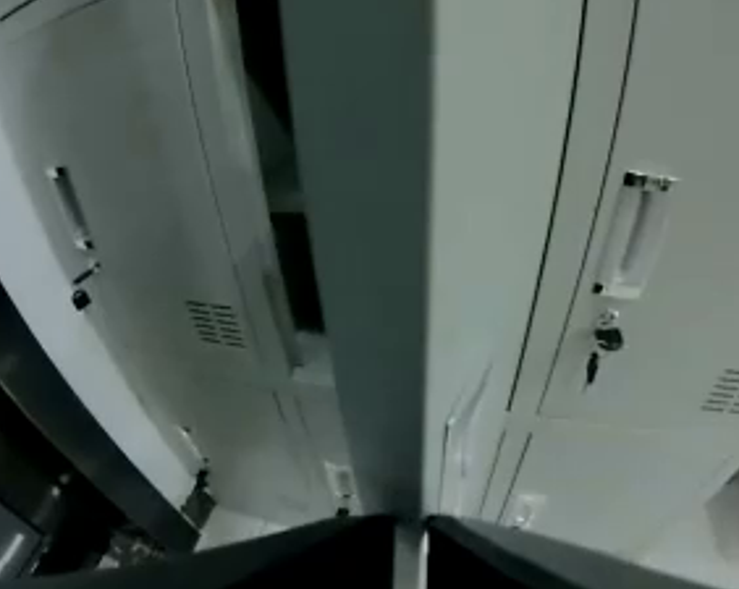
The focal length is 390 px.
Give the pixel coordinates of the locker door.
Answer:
[368, 48]

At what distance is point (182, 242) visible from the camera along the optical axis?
0.384 meters

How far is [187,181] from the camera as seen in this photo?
13.72 inches

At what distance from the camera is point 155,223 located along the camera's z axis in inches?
14.99

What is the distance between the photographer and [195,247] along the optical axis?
1.258 ft

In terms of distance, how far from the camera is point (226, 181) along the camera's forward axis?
33.8 cm

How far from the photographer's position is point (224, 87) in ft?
0.988
